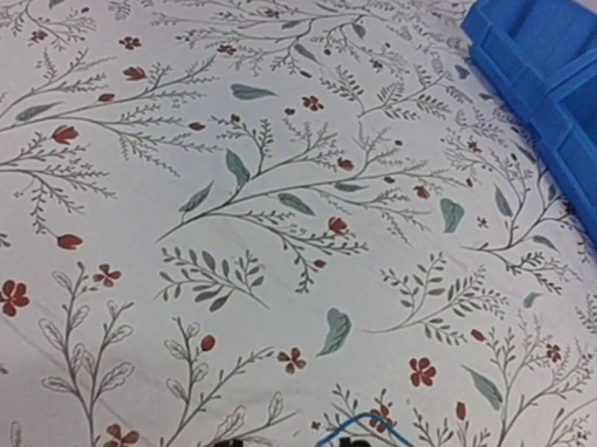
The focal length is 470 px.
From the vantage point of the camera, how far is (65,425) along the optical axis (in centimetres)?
15.5

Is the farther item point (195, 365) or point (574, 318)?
point (574, 318)

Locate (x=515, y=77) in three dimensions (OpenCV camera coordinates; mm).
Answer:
(209, -140, 403)

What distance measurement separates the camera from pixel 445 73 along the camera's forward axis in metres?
0.44

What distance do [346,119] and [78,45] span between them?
201 millimetres

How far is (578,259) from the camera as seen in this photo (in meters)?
0.32

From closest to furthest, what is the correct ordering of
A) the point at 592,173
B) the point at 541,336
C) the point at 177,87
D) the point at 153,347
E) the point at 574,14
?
the point at 153,347, the point at 541,336, the point at 177,87, the point at 592,173, the point at 574,14

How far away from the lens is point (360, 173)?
29.7cm

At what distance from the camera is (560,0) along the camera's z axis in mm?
447

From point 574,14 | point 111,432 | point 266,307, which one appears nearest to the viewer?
point 111,432

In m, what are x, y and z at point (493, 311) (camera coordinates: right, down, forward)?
(0.117, 0.053, 0.261)

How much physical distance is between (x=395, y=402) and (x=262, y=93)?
21.9 cm

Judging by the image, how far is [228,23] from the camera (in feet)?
1.20

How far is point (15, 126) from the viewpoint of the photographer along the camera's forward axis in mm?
233

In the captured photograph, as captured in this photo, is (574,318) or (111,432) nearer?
(111,432)

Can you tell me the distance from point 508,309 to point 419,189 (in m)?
0.10

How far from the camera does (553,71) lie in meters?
0.53

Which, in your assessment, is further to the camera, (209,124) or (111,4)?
(111,4)

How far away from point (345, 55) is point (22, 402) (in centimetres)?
35.6

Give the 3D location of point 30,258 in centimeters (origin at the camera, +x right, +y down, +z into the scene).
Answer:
(-12.3, 1.6, 19.2)

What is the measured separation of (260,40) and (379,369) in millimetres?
274

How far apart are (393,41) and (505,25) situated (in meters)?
0.14

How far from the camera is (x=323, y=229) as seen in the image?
0.849 ft
